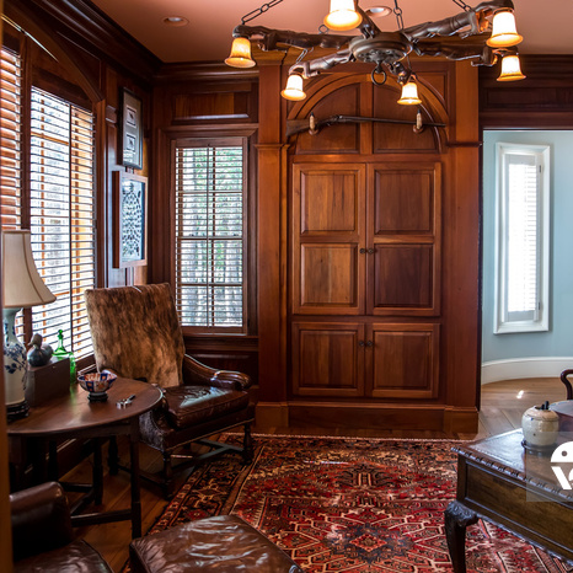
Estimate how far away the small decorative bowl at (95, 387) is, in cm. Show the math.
Opposite edges: (77, 379), (116, 379)
Physical span ≈ 18.0 cm
Apparent span = 116 - 77 = 39 px
Focal length ≈ 610 px
Distance = focal length × physical span / apparent span = 610 × 18.0 / 39 = 281.5 cm
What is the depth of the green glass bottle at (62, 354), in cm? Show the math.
Opposite edges: (57, 336), (75, 379)
Physical span ≈ 23.0 cm
Apparent span = √((75 - 57)² + (379 - 336)²) = 47 px
Distance = focal length × physical span / apparent span = 610 × 23.0 / 47 = 298.5 cm
